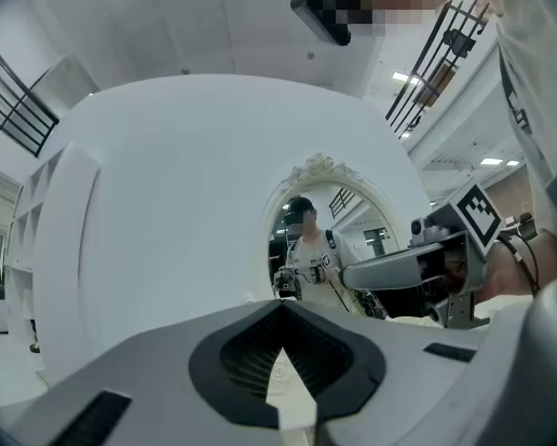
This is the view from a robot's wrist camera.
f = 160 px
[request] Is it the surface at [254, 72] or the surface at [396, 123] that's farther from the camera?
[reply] The surface at [254, 72].
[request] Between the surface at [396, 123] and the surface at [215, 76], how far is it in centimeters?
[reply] 368.7 centimetres.
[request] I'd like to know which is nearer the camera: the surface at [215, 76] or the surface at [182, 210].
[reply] The surface at [182, 210].
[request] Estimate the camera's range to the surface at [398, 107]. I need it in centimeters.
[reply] 246.7 centimetres.
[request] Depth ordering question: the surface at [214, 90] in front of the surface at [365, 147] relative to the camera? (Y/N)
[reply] N.
